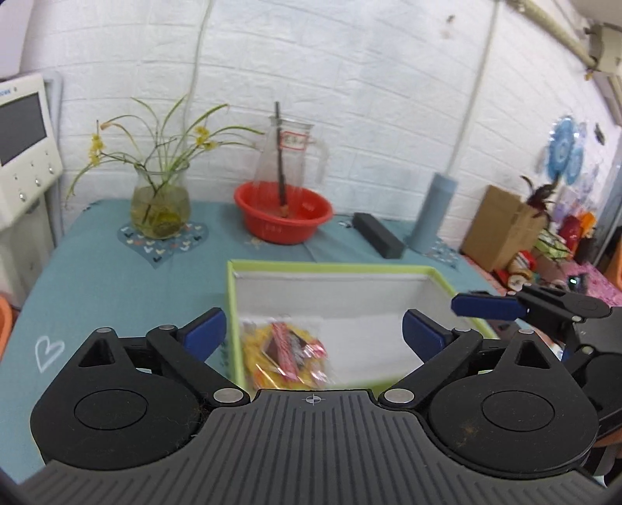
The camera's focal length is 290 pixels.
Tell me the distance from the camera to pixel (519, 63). 0.61 meters
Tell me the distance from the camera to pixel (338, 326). 0.37 meters
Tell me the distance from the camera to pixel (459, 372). 0.07 meters
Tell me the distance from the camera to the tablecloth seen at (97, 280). 0.32 meters
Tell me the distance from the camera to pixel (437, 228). 0.62 meters
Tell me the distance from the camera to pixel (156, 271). 0.37 meters
